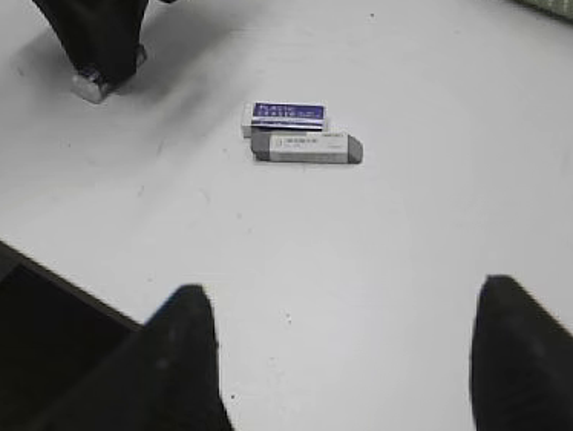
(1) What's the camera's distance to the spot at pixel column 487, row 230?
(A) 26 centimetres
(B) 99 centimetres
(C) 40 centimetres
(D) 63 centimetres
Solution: (C) 40 centimetres
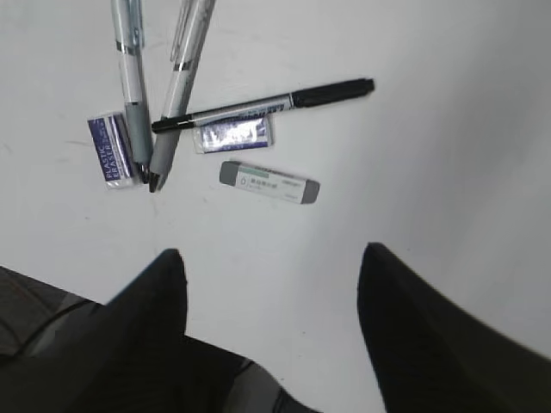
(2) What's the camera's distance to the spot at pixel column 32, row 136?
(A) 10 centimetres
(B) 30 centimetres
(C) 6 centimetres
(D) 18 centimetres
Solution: (B) 30 centimetres
